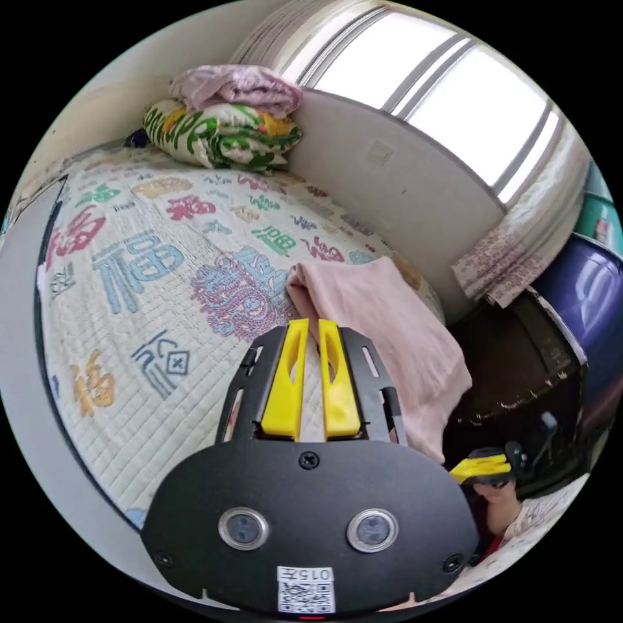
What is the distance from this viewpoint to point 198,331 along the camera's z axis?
0.916 feet

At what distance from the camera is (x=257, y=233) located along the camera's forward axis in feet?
1.773

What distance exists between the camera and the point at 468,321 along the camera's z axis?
0.952 meters

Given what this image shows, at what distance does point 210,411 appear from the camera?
22.0 cm

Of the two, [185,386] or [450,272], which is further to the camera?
[450,272]

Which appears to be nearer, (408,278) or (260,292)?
(260,292)

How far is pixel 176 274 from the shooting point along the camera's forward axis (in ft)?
1.033

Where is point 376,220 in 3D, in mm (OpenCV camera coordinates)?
(444, -683, 1139)

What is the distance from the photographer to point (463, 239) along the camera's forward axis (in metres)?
0.865

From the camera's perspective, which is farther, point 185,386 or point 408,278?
point 408,278

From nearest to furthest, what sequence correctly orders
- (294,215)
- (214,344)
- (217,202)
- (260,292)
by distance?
(214,344) → (260,292) → (217,202) → (294,215)

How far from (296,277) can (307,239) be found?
337mm

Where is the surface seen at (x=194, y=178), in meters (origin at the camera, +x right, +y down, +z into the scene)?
(-0.597, -0.697, 0.629)

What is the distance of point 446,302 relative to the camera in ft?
3.578

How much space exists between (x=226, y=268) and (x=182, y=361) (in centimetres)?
23.5

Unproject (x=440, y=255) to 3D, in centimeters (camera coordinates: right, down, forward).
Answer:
(84.9, -41.6, 100.1)

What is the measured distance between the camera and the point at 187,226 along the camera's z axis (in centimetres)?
40.7

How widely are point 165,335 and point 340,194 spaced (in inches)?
54.68

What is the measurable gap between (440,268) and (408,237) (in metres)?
0.302

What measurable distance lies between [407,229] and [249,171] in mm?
1132

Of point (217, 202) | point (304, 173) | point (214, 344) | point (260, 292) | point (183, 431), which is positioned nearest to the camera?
point (183, 431)

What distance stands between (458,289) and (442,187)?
681mm

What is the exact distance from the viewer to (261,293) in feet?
1.304
